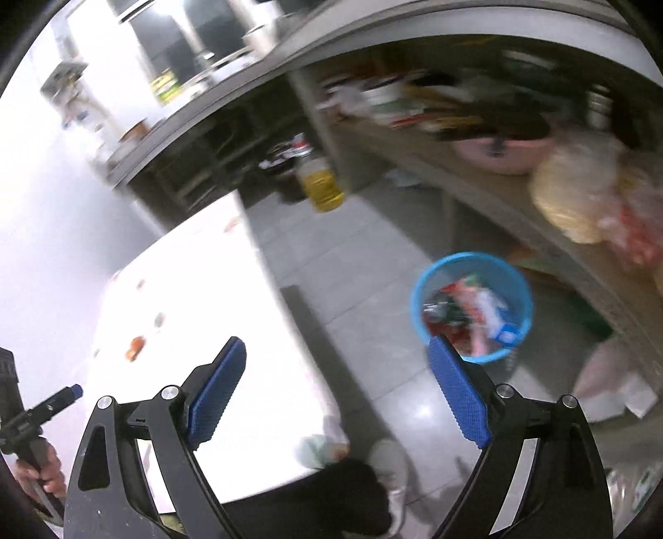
Which has more distance from the camera: the surface at x=243, y=416 or the surface at x=269, y=120?
1) the surface at x=269, y=120
2) the surface at x=243, y=416
Answer:
1
camera to the surface at x=361, y=155 distance pls
1) 173.4 centimeters
2) 107.5 centimeters
3) 66.6 centimeters
4) 279.9 centimeters
Answer:
2
Depth check: which is nearer the camera, the surface at x=195, y=99 or the surface at x=165, y=438?
1) the surface at x=165, y=438
2) the surface at x=195, y=99
Answer:
1
Which has the larger distance to the camera, the surface at x=361, y=181 or the surface at x=421, y=252?
1) the surface at x=421, y=252
2) the surface at x=361, y=181
Answer:
2
How far off is the surface at x=421, y=252 from the surface at x=243, y=416?
1) 650.9 centimeters
2) 76.5 centimeters
3) 156.2 centimeters
4) 318.8 centimeters
Answer:
2
